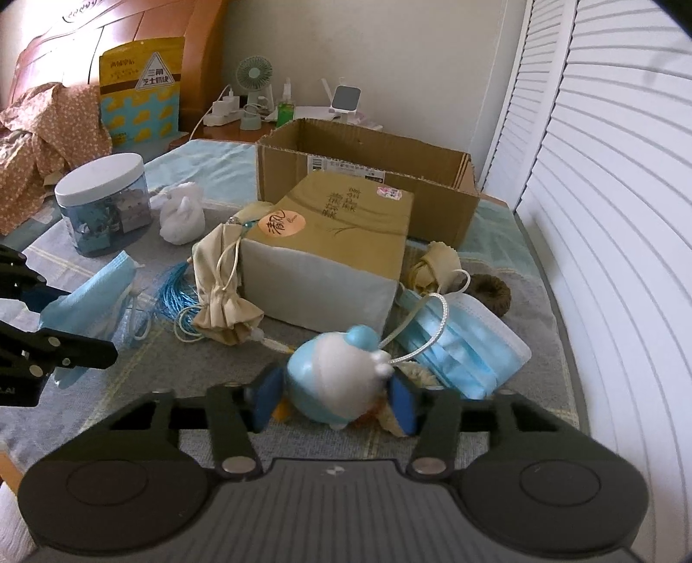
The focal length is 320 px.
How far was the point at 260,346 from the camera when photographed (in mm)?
197

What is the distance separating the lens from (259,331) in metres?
0.179

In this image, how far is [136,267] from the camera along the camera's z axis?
0.165m

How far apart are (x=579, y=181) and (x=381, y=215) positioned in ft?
0.861

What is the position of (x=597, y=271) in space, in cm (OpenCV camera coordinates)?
(24.1, -2.4, 22.2)

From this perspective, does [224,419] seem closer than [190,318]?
Yes

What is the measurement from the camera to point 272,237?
18.5 cm

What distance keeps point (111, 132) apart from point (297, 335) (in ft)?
2.868

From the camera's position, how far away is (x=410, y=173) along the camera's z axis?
390 millimetres

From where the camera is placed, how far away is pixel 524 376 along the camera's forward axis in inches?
7.80

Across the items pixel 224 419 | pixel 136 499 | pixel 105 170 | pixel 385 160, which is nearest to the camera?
pixel 136 499

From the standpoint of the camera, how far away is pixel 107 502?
0.037 m

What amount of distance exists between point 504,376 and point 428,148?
1.020ft

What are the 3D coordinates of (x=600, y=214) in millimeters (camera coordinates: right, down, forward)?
(258, -81, 226)

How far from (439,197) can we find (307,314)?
168 mm

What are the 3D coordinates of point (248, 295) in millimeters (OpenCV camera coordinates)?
(-57, -2, 208)

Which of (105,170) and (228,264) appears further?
(105,170)

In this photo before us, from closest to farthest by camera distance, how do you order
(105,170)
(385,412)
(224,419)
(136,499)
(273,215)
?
1. (136,499)
2. (224,419)
3. (385,412)
4. (273,215)
5. (105,170)

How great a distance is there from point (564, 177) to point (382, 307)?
1.081 feet

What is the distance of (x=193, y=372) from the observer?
0.577ft

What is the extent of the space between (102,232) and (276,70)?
2.929 feet

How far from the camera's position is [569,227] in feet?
0.938

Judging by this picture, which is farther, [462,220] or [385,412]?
[462,220]
